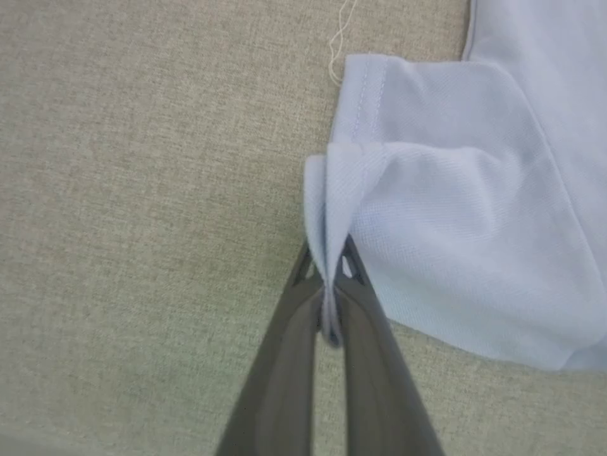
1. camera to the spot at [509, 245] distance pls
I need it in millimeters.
Maybe 128mm.
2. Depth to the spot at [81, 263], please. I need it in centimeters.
12.7cm from the camera.
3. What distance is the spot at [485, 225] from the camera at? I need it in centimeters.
It's about 12.6cm away.
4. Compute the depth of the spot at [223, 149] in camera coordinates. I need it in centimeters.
13.1cm or so.
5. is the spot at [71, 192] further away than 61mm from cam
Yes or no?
Yes
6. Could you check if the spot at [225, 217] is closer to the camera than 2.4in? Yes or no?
No
